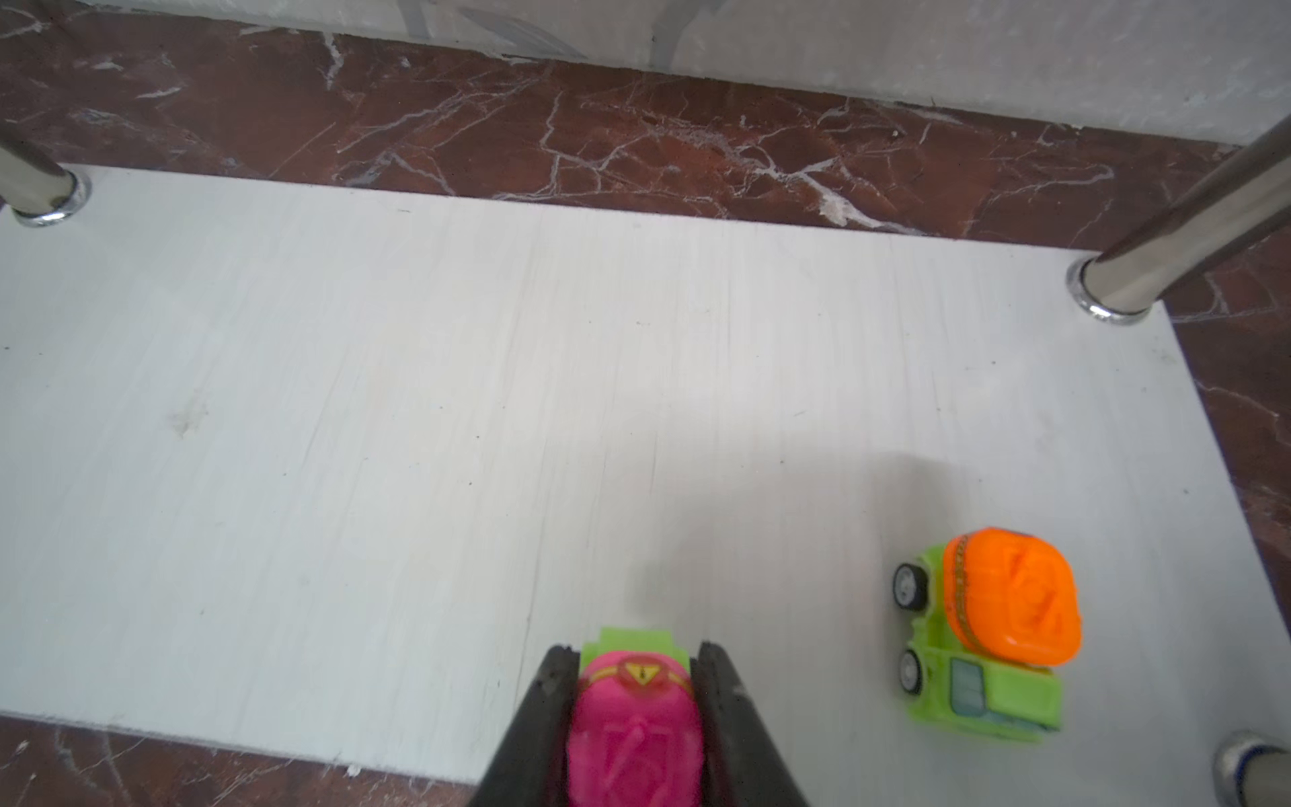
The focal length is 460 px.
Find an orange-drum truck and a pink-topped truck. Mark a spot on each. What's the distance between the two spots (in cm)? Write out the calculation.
Orange-drum truck: at (992, 643), depth ~ 11.1 cm
Pink-topped truck: at (633, 727), depth ~ 6.9 cm
Offset across the image ~ 8.8 cm
Depth offset = 11.1 - 6.9 = 4.2 cm
Total distance = sqrt(offset across the image**2 + depth offset**2) = sqrt(8.8**2 + 4.2**2) = 9.8 cm
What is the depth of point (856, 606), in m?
0.143
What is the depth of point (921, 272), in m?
0.190
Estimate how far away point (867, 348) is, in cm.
17.7
